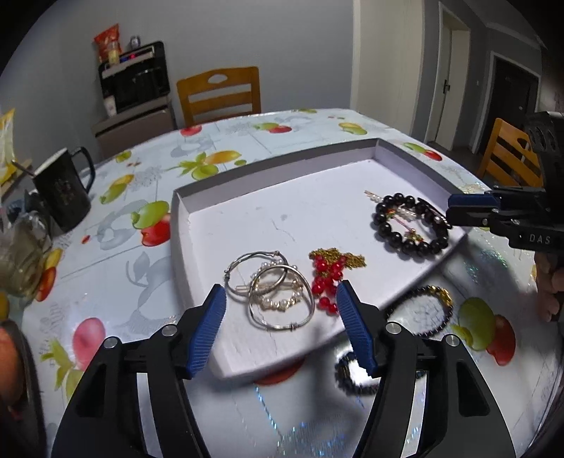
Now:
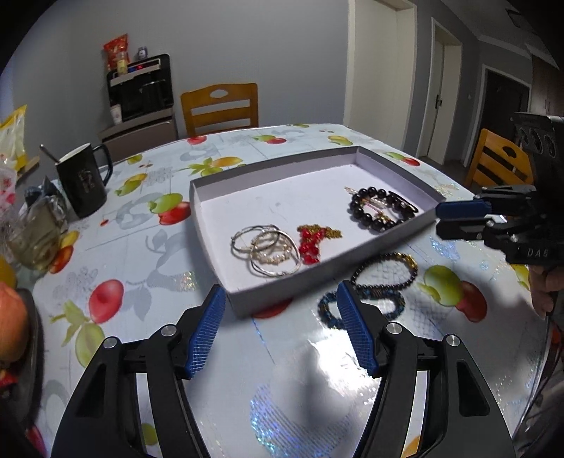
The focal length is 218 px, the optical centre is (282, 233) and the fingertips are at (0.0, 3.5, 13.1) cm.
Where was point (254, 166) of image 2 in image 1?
[253, 166]
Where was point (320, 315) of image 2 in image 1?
[338, 380]
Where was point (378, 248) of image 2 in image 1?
[410, 282]
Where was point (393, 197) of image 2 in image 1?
[424, 206]
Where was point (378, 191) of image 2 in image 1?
[406, 199]
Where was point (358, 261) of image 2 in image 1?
[387, 302]
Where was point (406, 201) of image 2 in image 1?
[439, 212]
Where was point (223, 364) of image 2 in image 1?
[219, 431]
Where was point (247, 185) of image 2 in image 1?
[246, 190]
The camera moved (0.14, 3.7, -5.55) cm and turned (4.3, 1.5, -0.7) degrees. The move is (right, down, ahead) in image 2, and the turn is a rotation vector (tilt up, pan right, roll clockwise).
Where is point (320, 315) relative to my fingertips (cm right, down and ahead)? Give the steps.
Same point in image 1: (338, 380)
Lens distortion: too large to triangulate
Estimated depth ≈ 16.1 cm
Right of the camera ≈ 3.0 cm
Down from the camera ≈ 6.5 cm
From the fingertips = (right, down, depth) − fingertips = (3.0, 6.5, 16.1) − (0.0, 3.5, 13.1) = (3.0, 3.0, 3.0) cm
Between the fingers? no
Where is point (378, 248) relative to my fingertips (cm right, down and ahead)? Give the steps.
Same point in image 1: (410, 282)
Lens distortion: too large to triangulate
Estimated depth ≈ 19.4 cm
Right of the camera ≈ 9.2 cm
Down from the camera ≈ 1.5 cm
From the fingertips = (right, down, depth) − fingertips = (9.2, 1.5, 19.4) − (0.0, 3.5, 13.1) = (9.2, -2.0, 6.3) cm
Between the fingers? no
